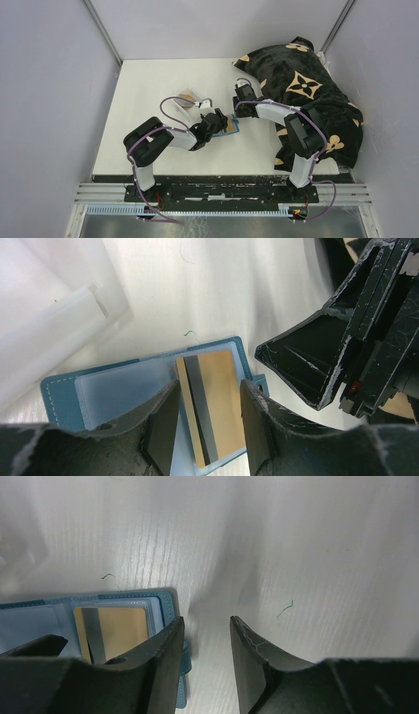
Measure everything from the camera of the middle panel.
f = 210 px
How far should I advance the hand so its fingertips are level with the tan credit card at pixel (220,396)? ~0.8 centimeters
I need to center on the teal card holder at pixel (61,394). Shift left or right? left
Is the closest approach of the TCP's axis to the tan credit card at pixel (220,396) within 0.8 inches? no
